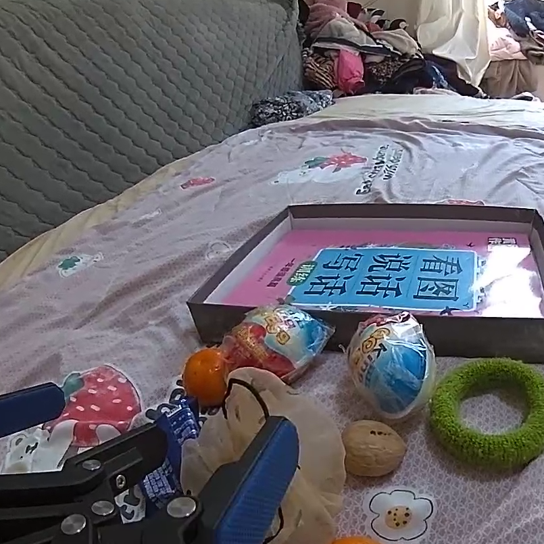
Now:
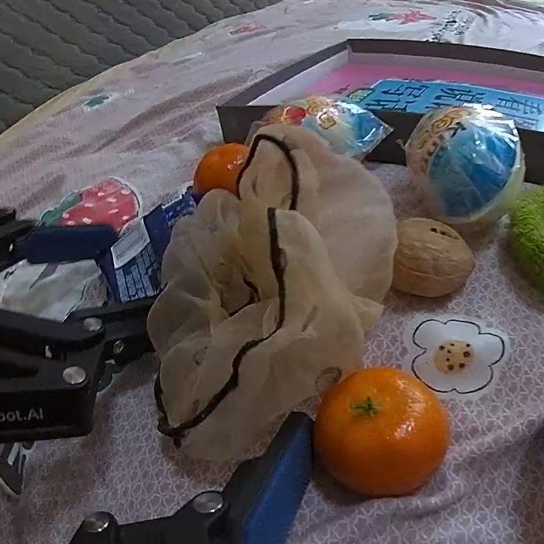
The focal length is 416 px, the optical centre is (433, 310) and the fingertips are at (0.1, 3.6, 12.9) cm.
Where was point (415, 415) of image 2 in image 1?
out of view
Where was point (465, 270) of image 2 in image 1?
[400, 455]
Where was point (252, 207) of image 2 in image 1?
[238, 429]
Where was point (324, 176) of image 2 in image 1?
[287, 412]
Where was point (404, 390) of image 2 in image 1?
out of view
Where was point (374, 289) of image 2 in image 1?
[336, 483]
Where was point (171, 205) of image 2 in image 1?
[174, 415]
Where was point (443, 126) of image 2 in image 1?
[370, 346]
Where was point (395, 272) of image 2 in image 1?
[348, 468]
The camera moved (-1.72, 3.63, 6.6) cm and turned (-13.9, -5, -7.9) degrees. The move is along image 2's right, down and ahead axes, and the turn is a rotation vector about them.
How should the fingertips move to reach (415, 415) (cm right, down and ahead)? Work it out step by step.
Same point in image 1: out of view, so can't triangulate
Depth ≈ 10.5 cm
Right of the camera = (x - centre x) · depth / focal length = (415 - 433) · 10.5 / 416 = -0.5 cm
Down from the camera = (y - centre y) · depth / focal length = (415 - 310) · 10.5 / 416 = 2.7 cm
Offset = (right, down, depth) - fingertips = (-0.5, 2.7, 10.5) - (0.1, 3.6, 12.9) = (-0.6, -0.9, -2.4) cm
Between the fingers? maybe
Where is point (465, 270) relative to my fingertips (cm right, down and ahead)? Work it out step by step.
Same point in image 1: (400, 455)
Lens distortion: too large to triangulate
Depth ≈ 15.0 cm
Right of the camera = (x - centre x) · depth / focal length = (465 - 433) · 15.0 / 416 = 1.2 cm
Down from the camera = (y - centre y) · depth / focal length = (270 - 310) · 15.0 / 416 = -1.4 cm
Offset = (right, down, depth) - fingertips = (1.2, -1.4, 15.0) - (0.1, 3.6, 12.9) = (1.1, -5.0, 2.1) cm
Between the fingers? no
